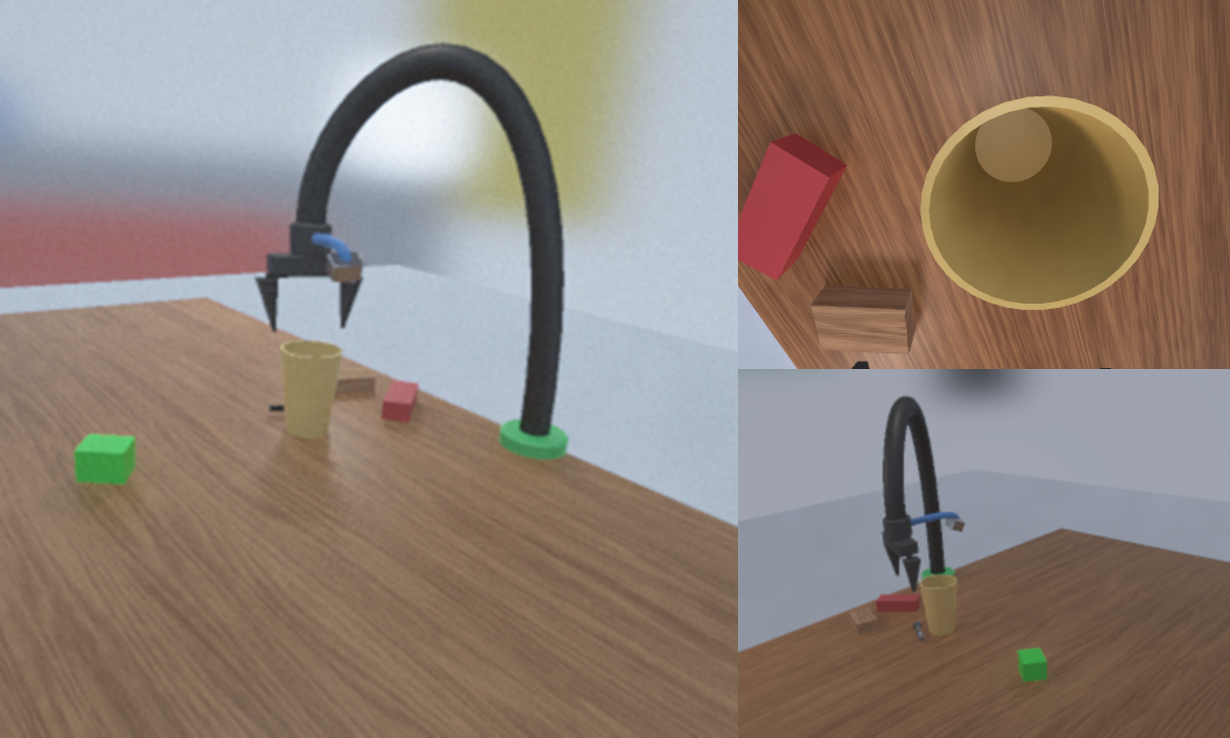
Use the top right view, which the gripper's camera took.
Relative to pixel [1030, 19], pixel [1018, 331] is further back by 7.6 cm.
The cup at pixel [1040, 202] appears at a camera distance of 18.7 cm.
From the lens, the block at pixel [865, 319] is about 23.6 cm away.
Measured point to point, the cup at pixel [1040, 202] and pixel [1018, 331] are 14.0 cm apart.
